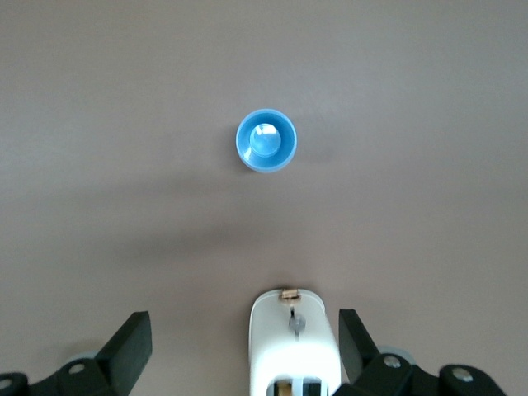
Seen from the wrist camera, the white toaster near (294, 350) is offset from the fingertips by 5 centimeters right.
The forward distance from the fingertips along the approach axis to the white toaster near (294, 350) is 25 centimeters.
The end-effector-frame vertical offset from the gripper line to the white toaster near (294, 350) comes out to 18 centimeters down.
